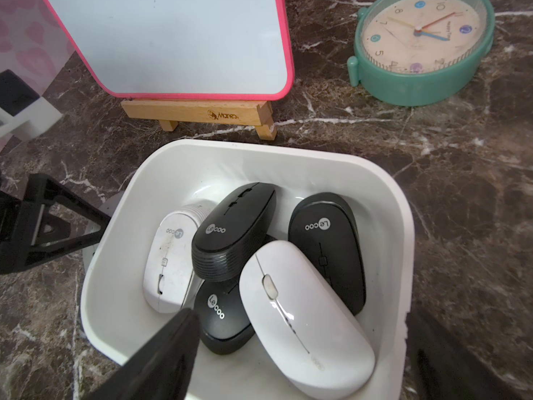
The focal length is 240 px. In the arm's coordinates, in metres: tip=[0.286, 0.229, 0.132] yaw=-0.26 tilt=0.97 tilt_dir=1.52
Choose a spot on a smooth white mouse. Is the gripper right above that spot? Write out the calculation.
Smooth white mouse: pixel (309, 331)
Where the gripper would land: (330, 322)
Offset right in the image ≈ -0.013 m
Offset up in the image ≈ -0.005 m
Image right, in the arm's axes = (cos(yaw), sin(yaw)) = (cos(-0.26), sin(-0.26)) = (0.966, -0.257)
Image up, in the arm's axes = (-sin(yaw), cos(yaw)) = (0.257, 0.966)
Move = offset right × image right + offset up × image up = -0.013 × (0.966, -0.257) + (-0.005) × (0.257, 0.966) = (-0.014, -0.001) m
Target = tip + move = (0.286, 0.229) + (-0.014, -0.001) = (0.272, 0.228) m
Distance to move = √((-0.014)² + (-0.001)²) = 0.014 m
Lined up (within 0.02 m)? 0.014 < 0.02, so yes
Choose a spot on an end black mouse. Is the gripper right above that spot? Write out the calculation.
End black mouse: pixel (323, 233)
Where the gripper would land: (330, 322)
Offset right in the image ≈ -0.005 m
Offset up in the image ≈ 0.059 m
Image right, in the arm's axes = (cos(yaw), sin(yaw)) = (cos(-0.26), sin(-0.26)) = (0.966, -0.257)
Image up, in the arm's axes = (-sin(yaw), cos(yaw)) = (0.257, 0.966)
Move = offset right × image right + offset up × image up = -0.005 × (0.966, -0.257) + 0.059 × (0.257, 0.966) = (0.010, 0.058) m
Target = tip + move = (0.286, 0.229) + (0.010, 0.058) = (0.296, 0.287) m
Distance to move = √(0.010² + 0.058²) = 0.059 m
Lined up (within 0.02 m)? 0.059 ≥ 0.02, so no
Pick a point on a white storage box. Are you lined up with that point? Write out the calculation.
White storage box: pixel (191, 170)
Where the gripper would land: (330, 322)
Offset right in the image ≈ -0.141 m
Offset up in the image ≈ 0.129 m
Image right, in the arm's axes = (cos(yaw), sin(yaw)) = (cos(-0.26), sin(-0.26)) = (0.966, -0.257)
Image up, in the arm's axes = (-sin(yaw), cos(yaw)) = (0.257, 0.966)
Move = offset right × image right + offset up × image up = -0.141 × (0.966, -0.257) + 0.129 × (0.257, 0.966) = (-0.103, 0.161) m
Target = tip + move = (0.286, 0.229) + (-0.103, 0.161) = (0.183, 0.390) m
Distance to move = √((-0.103)² + 0.161²) = 0.191 m
Lined up (within 0.02 m)? 0.191 ≥ 0.02, so no
